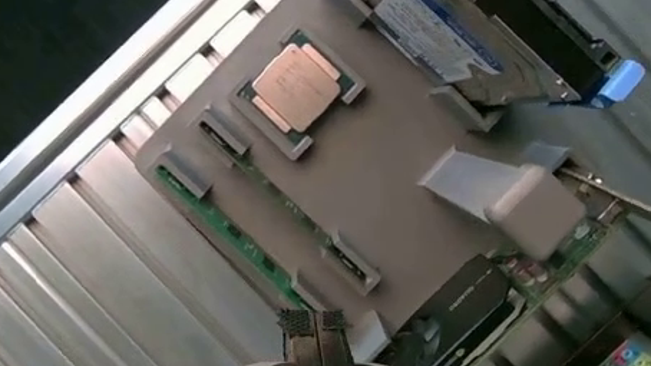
Could a parallel gripper set to 8 cm close around the processor chip at (296, 85)? Yes or no? Yes.
Tell me the distance from the camera to the processor chip at (296, 85). In centimeters, please. Answer in a sentence. I'd estimate 34.0 cm.
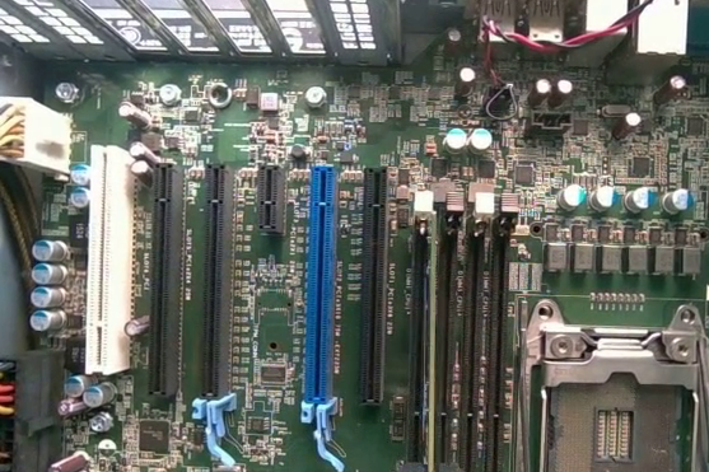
Tell me the distance from the camera to the motherboard at (423, 286). In centimeters, please. Answer in a sentence. I'd estimate 19.7 cm.
